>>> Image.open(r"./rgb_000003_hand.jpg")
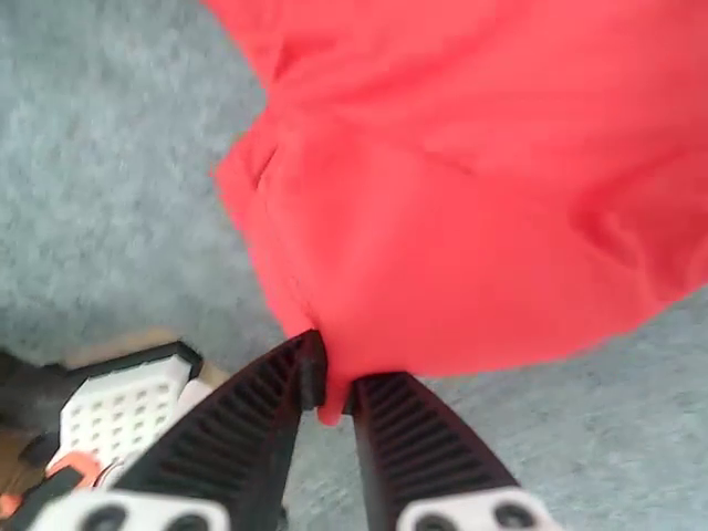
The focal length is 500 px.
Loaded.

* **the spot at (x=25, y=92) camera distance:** 18.5 cm.
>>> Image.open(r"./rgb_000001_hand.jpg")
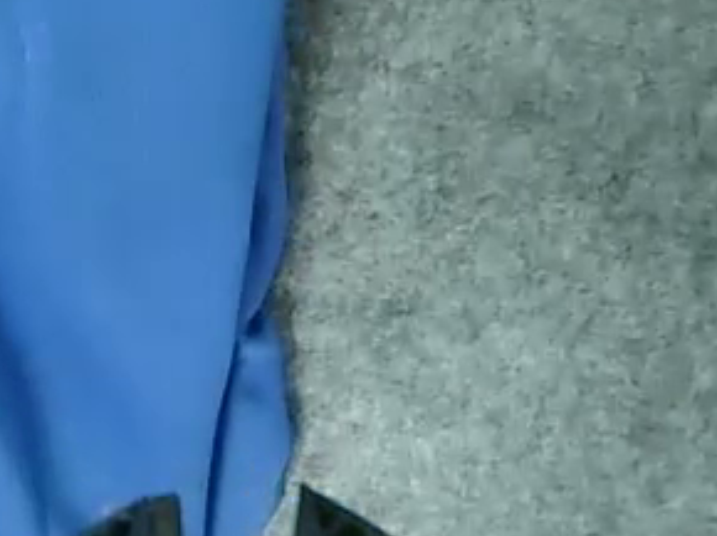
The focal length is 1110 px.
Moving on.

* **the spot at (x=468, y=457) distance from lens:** 24.3 cm.
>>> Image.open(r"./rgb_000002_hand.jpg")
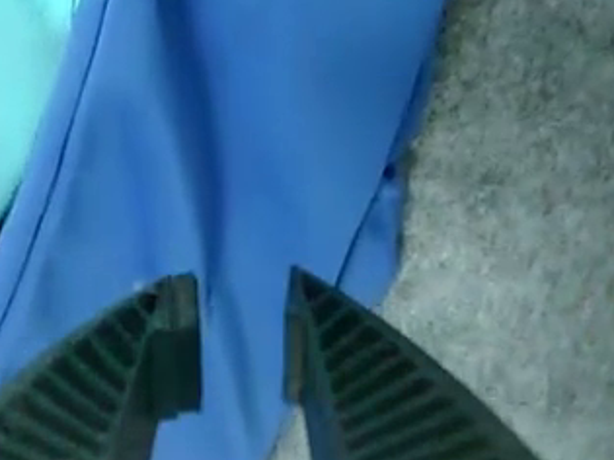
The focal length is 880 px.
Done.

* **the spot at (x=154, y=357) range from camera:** 11.8 cm.
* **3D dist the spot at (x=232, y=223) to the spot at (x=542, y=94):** 9.4 cm.
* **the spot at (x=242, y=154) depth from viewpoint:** 20.2 cm.
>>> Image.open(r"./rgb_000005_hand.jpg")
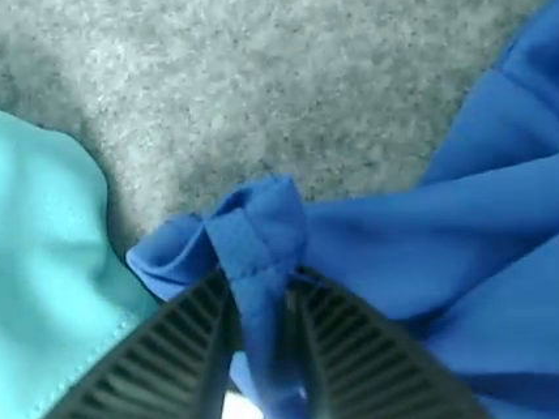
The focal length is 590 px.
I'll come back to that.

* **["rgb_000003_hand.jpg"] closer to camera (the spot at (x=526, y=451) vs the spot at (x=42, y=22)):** The spot at (x=42, y=22).
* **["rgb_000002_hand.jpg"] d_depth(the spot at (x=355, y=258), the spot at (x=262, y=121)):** 3.5 cm.
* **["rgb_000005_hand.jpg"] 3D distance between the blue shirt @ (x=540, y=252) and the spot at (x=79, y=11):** 11.8 cm.
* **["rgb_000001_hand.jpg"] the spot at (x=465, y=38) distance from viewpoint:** 23.5 cm.
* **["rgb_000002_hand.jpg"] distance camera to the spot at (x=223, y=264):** 21.6 cm.
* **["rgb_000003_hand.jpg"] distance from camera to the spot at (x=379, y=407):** 10.5 cm.
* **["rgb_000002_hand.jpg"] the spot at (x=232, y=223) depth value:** 21.3 cm.
